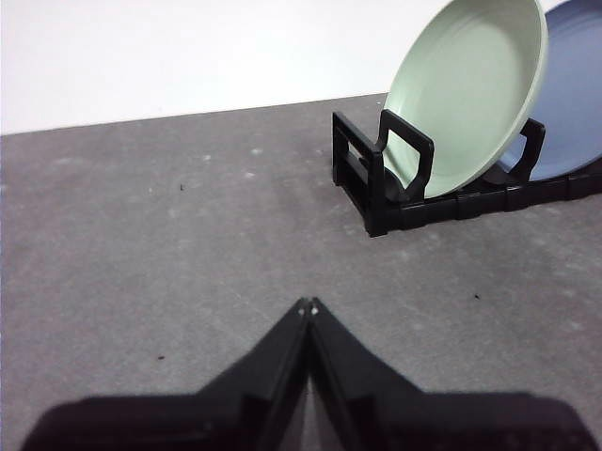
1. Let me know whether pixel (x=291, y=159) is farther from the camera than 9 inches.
yes
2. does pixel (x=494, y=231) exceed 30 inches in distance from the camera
no
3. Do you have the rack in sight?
yes
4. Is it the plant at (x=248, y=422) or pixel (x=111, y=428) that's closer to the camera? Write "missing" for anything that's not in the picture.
missing
